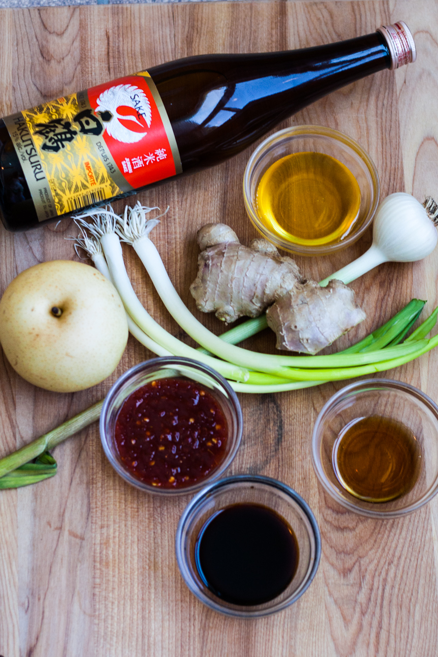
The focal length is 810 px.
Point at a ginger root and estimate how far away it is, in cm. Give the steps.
Pixel: (271, 288)
Edges: (199, 256), (349, 330)
Apparent size = √((349 - 199)² + (330 - 256)²) = 167 px
Actual size ≈ 11.2 cm
Distance = focal length · actual size / apparent size = 810 · 11.2 / 167 = 54.3 cm
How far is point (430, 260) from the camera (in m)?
0.585
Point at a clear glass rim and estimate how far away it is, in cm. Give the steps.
Pixel: (209, 495)
Edges: (232, 475), (257, 616)
Apparent size = √((257 - 232)² + (616 - 475)²) = 143 px
Actual size ≈ 9.1 cm
Distance = focal length · actual size / apparent size = 810 · 9.1 / 143 = 51.5 cm
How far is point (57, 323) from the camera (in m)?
0.504
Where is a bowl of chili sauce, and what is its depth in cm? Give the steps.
Pixel: (171, 425)
Edges: (101, 438), (240, 412)
Apparent size = √((240 - 101)² + (438 - 412)²) = 141 px
Actual size ≈ 9.3 cm
Distance = focal length · actual size / apparent size = 810 · 9.3 / 141 = 53.4 cm
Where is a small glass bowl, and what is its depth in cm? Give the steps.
Pixel: (249, 495)
Edges: (177, 531), (320, 544)
Apparent size = √((320 - 177)² + (544 - 531)²) = 144 px
Actual size ≈ 9.3 cm
Distance = focal length · actual size / apparent size = 810 · 9.3 / 144 = 52.3 cm
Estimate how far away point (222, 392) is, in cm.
54.3
